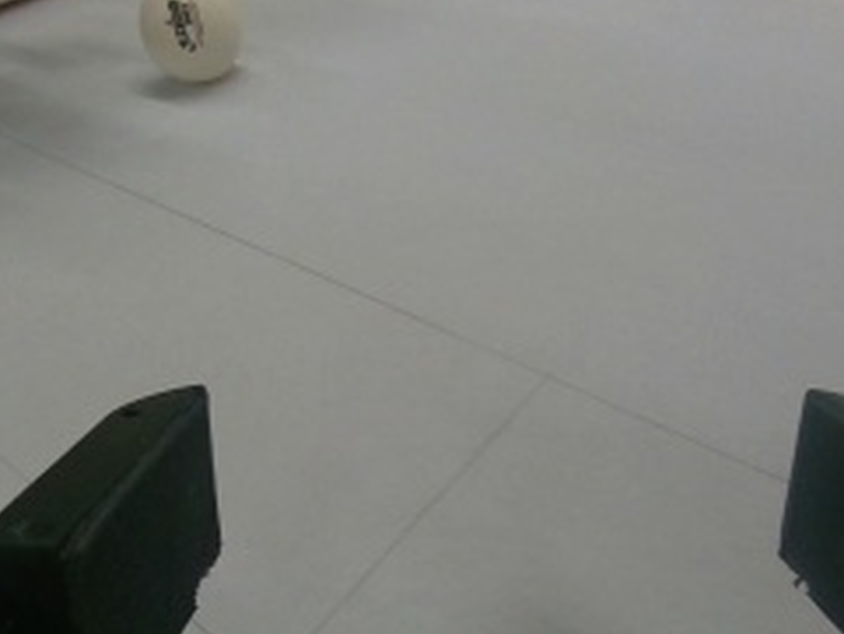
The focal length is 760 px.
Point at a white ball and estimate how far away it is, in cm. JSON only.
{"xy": [190, 19], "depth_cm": 28.9}
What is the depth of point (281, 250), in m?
0.229
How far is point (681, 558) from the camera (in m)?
0.147
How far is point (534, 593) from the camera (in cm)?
14.4
